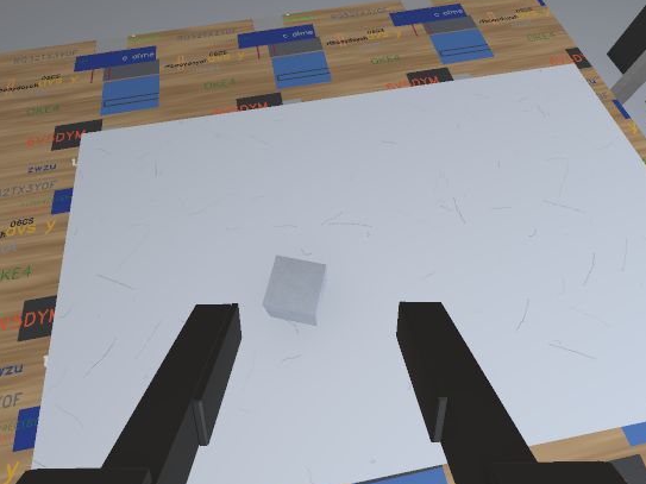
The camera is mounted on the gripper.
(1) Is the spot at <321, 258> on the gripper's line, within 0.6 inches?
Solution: no
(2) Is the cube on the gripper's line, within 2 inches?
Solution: yes
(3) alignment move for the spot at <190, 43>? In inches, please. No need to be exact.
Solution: left 5 inches; up 5 inches
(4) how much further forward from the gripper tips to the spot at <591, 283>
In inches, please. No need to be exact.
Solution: 4 inches
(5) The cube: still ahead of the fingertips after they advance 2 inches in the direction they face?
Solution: yes
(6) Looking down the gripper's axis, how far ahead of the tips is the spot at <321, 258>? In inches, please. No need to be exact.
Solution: 4 inches
